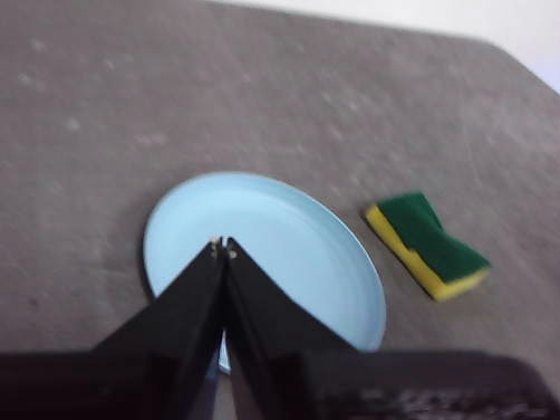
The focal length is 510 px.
<question>Which half of the picture would contain the sponge, left or right, after a flip that keeps the left and right edges where they are?</question>
<answer>Right.</answer>
<question>Which side of the sponge is its near side to the gripper, right or left, as the camera sees it?</question>
<answer>Left.</answer>
